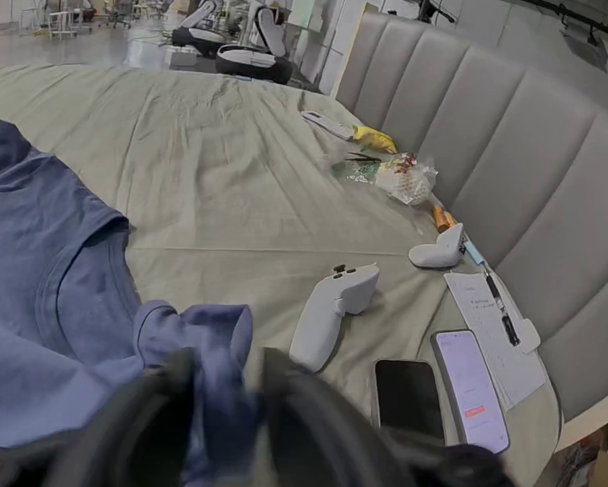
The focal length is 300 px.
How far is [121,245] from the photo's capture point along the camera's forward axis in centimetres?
24.6

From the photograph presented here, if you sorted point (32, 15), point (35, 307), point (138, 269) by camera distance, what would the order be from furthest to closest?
point (32, 15)
point (138, 269)
point (35, 307)

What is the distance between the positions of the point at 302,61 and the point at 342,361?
4224mm

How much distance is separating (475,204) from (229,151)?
18.53 inches

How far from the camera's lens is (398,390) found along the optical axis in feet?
0.82

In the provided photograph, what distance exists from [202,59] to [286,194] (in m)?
3.42

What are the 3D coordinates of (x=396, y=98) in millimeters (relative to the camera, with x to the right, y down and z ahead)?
(259, -365, 698)

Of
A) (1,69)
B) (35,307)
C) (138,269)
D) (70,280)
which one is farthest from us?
(1,69)

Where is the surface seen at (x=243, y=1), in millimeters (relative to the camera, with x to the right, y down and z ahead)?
(-409, -2173, 2042)

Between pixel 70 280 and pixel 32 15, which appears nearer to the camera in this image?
pixel 70 280

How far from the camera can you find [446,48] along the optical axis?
53.6cm

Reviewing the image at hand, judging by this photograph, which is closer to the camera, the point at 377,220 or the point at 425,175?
the point at 377,220

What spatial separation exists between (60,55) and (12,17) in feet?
11.48

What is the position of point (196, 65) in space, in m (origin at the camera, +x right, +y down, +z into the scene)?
(-1.080, -1.946, 2.683)

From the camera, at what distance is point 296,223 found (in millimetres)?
376

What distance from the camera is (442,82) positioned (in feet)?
1.85

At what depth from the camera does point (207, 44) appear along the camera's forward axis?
9.634ft

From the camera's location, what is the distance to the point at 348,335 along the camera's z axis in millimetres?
283

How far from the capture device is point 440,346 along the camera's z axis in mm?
313

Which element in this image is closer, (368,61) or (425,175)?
(425,175)

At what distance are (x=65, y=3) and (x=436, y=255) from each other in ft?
20.75

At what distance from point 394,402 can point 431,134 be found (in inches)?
22.41

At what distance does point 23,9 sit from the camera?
255.3cm
